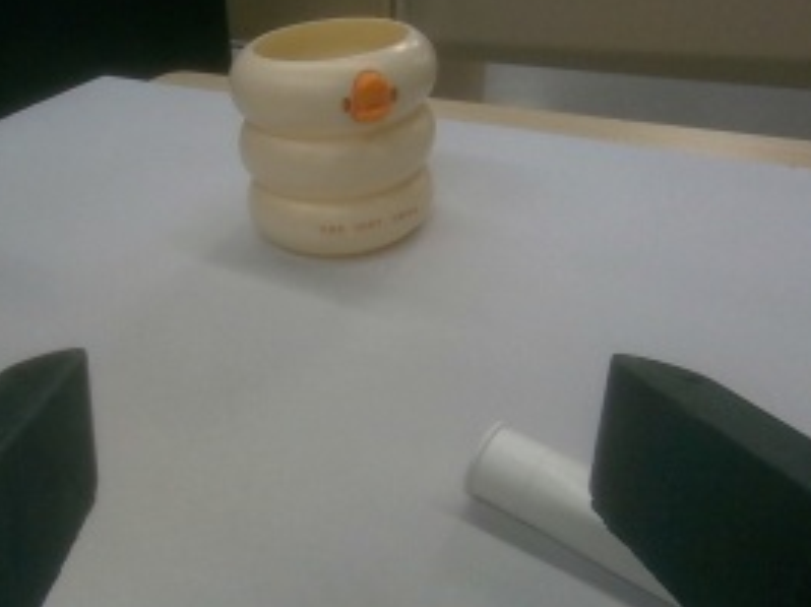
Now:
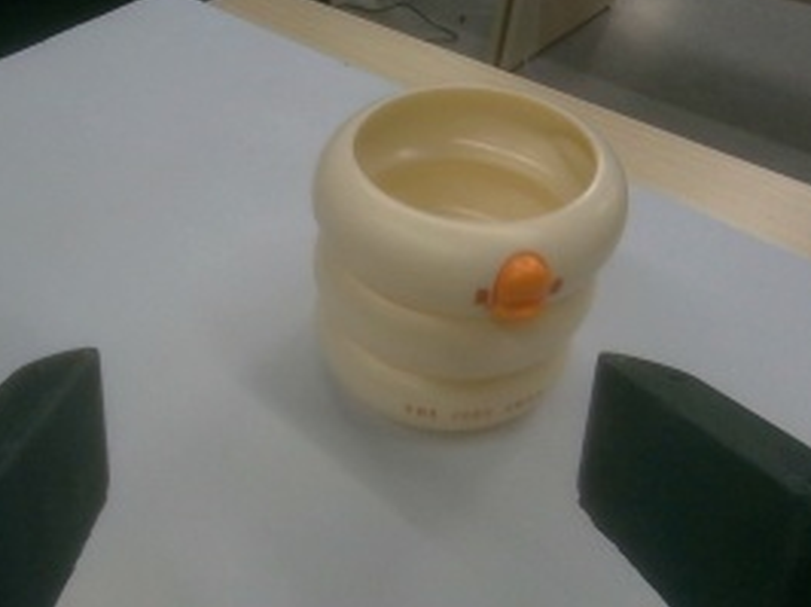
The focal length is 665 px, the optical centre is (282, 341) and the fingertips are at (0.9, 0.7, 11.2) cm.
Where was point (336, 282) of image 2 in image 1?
[257, 148]
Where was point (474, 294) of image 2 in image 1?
[341, 103]
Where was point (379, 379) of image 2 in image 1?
[299, 217]
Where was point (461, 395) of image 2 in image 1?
[358, 208]
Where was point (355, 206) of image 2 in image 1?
[259, 75]
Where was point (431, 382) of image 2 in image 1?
[334, 204]
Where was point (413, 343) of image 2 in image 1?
[314, 171]
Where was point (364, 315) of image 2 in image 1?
[279, 163]
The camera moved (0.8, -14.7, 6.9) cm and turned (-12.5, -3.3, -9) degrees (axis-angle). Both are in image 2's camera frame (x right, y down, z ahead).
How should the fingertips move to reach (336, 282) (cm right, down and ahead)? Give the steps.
Match in image 1: (257, 148)
Lens distortion: small
Without the rotation = (257, 148) rotated by (12.5, 3.3, 9) degrees = (340, -21)
Parallax in y = -21 - 282 = -303 px
Pixels from centre = -21 - 341 = -362 px
Depth = (focal length * move down - pixels from centre * move ahead) / parallax = (665 * (-14.7) - (-362) * 6.9) / (-303) = (-9775.5 - (-2497.8)) / (-303) = -7277.7 / (-303) = 24.0 cm
Right of the camera = (x - centre x) * depth / focal length = (336 - 282) * 24.0 / 665 = 1.9 cm
Down from the camera = (y - centre y) * depth / focal length = (282 - 341) * 24.0 / 665 = -2.1 cm
Offset = (right, down, depth) - fingertips = (1.9, -2.1, 24.0) - (0.9, 0.7, 11.2) = (1.0, -2.8, 12.8) cm
If I closed now, would that point be between the fingertips? no
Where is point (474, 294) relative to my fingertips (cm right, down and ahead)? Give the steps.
Match in image 1: (341, 103)
Lens distortion: small
Without the rotation = (341, 103) rotated by (12.5, 3.3, 9) degrees = (442, -63)
Parallax in y = -63 - 294 = -357 px
Pixels from centre = -63 - 341 = -404 px
Depth = (focal length * move down - pixels from centre * move ahead) / parallax = (665 * (-14.7) - (-404) * 6.9) / (-357) = (-9775.5 - (-2787.6)) / (-357) = -6987.9 / (-357) = 19.6 cm
Right of the camera = (x - centre x) * depth / focal length = (474 - 282) * 19.6 / 665 = 5.7 cm
Down from the camera = (y - centre y) * depth / focal length = (294 - 341) * 19.6 / 665 = -1.4 cm
Offset = (right, down, depth) - fingertips = (5.7, -1.4, 19.6) - (0.9, 0.7, 11.2) = (4.8, -2.1, 8.4) cm
If I closed now, would that point be between the fingertips? no
